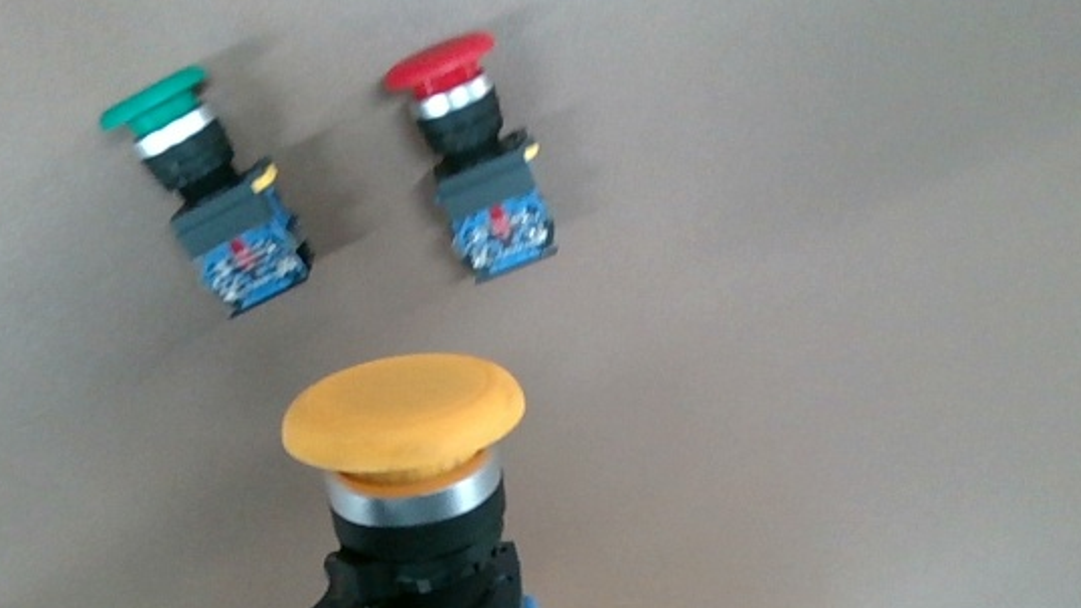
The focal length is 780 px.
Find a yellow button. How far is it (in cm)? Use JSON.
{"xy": [393, 419], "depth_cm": 12.3}
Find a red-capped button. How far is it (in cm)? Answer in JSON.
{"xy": [441, 67], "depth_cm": 24.7}
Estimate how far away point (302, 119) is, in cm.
27.9
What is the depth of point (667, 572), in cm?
38.8
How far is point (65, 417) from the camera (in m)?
0.32
